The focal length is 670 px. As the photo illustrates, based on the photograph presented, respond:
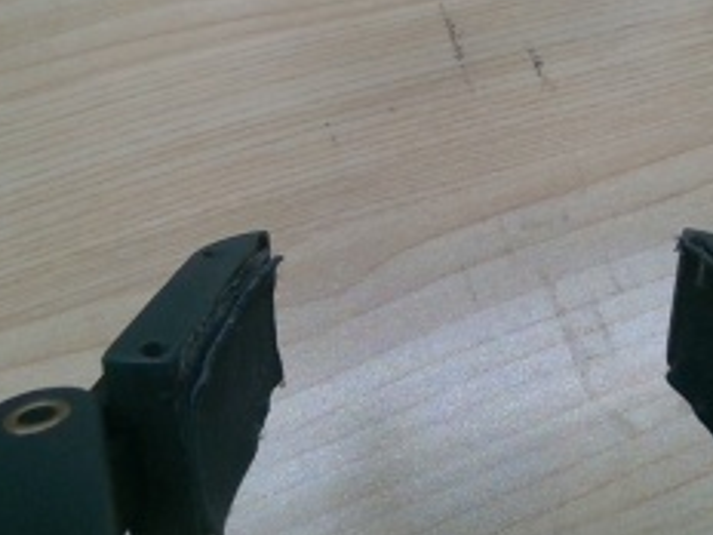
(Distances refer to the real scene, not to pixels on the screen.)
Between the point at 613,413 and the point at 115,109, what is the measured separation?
0.165 metres

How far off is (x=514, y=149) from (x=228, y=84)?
0.290ft

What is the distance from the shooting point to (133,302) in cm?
18.2

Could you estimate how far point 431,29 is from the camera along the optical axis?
20.1 centimetres

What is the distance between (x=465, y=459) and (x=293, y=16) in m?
0.143

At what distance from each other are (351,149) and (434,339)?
60 millimetres

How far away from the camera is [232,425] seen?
0.279 ft

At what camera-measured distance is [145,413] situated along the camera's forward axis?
0.071 meters

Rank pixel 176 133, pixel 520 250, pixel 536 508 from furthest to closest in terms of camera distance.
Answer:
pixel 176 133
pixel 520 250
pixel 536 508

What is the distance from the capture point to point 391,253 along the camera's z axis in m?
0.175

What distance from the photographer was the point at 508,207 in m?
0.175

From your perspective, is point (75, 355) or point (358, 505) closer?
point (358, 505)

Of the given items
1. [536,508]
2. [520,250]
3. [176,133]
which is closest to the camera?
[536,508]

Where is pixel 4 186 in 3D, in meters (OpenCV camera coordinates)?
(-0.102, -0.024, 0.202)

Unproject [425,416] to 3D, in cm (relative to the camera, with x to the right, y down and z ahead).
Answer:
(1.7, 3.5, 15.9)

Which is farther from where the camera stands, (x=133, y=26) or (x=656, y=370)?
(x=133, y=26)

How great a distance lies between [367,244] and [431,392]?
0.139 ft

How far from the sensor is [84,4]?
0.736 ft

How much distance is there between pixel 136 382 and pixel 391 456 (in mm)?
97

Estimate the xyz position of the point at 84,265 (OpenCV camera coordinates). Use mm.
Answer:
(-74, -1, 188)

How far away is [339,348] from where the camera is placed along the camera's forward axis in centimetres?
16.8

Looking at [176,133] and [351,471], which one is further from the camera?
[176,133]

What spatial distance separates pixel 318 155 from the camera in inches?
7.48
